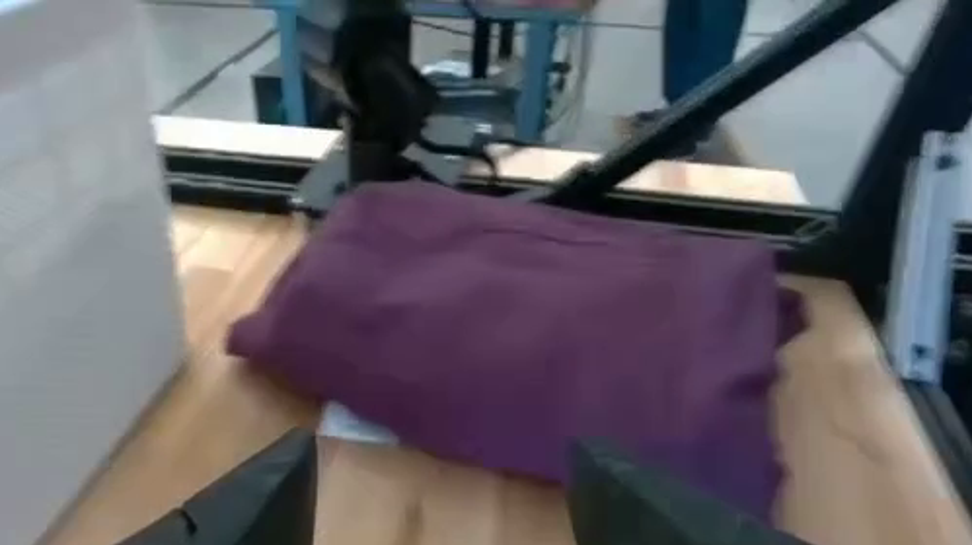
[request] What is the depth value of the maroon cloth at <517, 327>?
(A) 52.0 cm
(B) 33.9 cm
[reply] (B) 33.9 cm
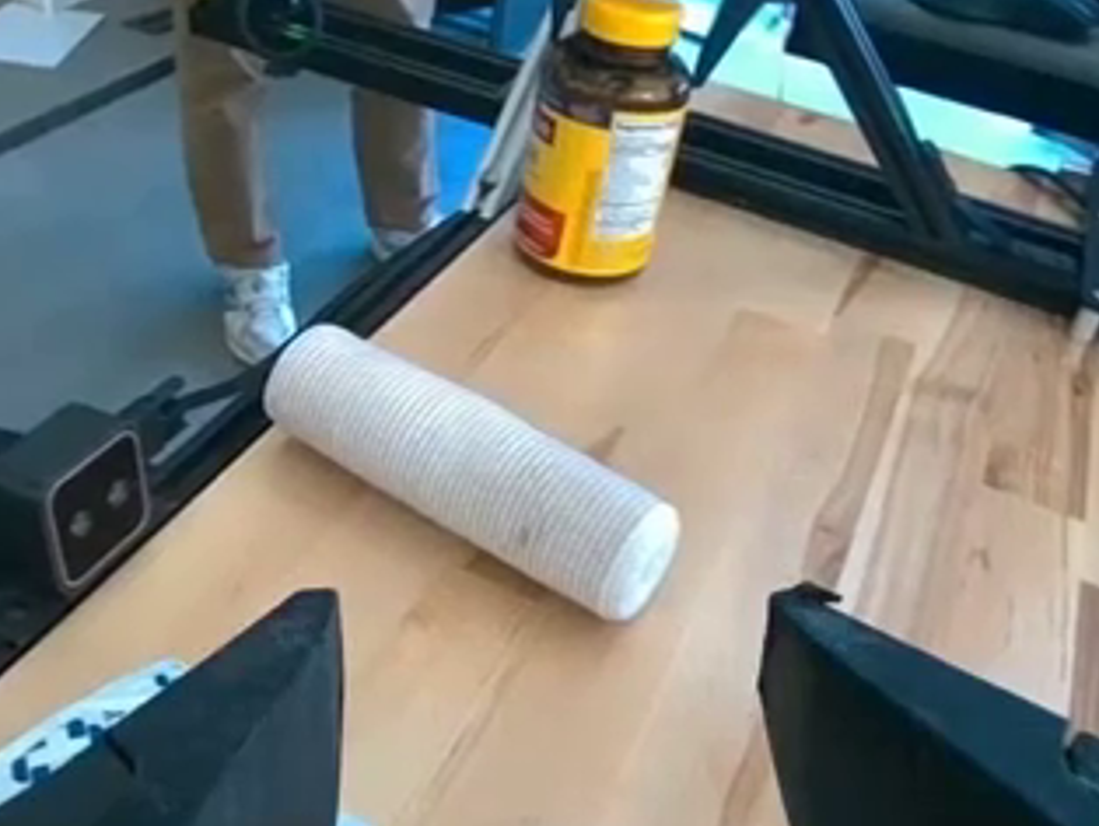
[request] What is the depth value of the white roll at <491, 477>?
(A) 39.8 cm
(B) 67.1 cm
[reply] (A) 39.8 cm
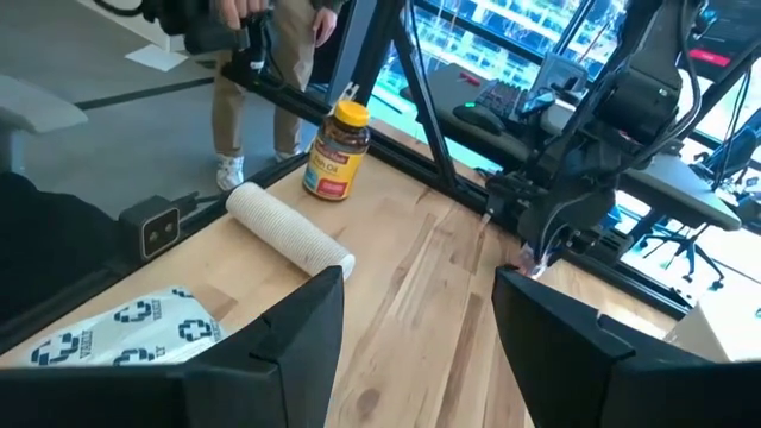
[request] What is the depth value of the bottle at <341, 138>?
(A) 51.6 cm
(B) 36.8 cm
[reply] (A) 51.6 cm
